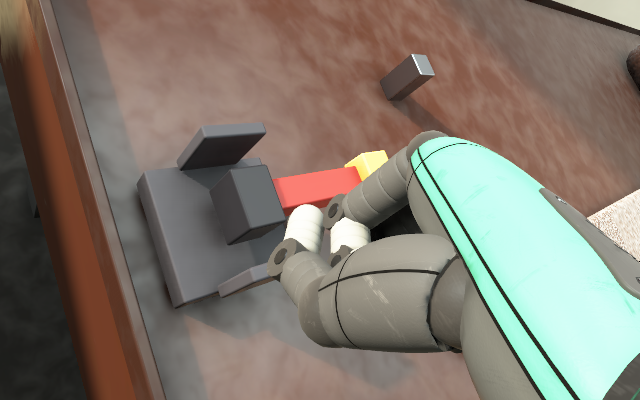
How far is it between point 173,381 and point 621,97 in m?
1.381

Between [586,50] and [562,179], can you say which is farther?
[586,50]

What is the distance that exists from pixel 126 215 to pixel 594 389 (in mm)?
310

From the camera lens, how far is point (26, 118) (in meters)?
0.474

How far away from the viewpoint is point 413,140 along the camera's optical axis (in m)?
0.144

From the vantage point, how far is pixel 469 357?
0.278ft

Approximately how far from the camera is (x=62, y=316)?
86.3 cm

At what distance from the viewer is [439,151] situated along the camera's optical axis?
124 mm

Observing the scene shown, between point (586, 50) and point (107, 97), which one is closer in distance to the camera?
point (107, 97)

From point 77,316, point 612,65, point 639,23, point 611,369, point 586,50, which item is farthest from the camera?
point 639,23

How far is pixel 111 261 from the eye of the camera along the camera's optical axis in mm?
279

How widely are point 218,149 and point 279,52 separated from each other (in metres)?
0.207

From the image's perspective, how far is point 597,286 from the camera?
0.076 meters

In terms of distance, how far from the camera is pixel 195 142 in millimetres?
293

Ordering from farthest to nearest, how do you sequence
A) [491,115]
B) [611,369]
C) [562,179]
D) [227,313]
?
[562,179], [491,115], [227,313], [611,369]

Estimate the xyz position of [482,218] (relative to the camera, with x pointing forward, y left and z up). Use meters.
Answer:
(0.097, -0.037, -0.004)

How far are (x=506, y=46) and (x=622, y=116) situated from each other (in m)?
0.529

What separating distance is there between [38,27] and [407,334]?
0.367 metres

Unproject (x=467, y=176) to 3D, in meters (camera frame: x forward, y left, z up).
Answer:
(0.110, -0.038, 0.006)

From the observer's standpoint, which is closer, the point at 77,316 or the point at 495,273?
the point at 495,273

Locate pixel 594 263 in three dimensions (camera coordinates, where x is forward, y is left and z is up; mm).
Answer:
(81, -52, -12)

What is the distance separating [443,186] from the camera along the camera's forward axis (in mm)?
112

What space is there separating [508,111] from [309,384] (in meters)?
0.608
